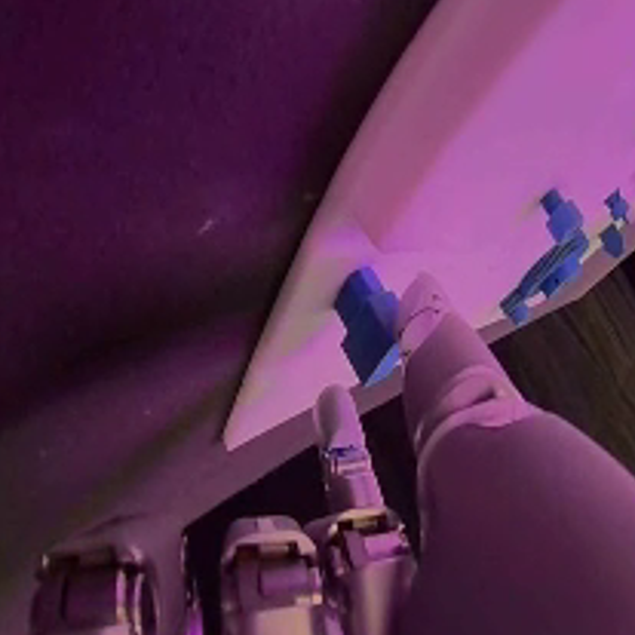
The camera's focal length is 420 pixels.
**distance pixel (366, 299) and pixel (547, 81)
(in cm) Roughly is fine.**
7

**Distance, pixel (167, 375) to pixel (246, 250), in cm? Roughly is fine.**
4

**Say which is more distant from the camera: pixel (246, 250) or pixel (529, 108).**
pixel (246, 250)

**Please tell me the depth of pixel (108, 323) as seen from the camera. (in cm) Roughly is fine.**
10

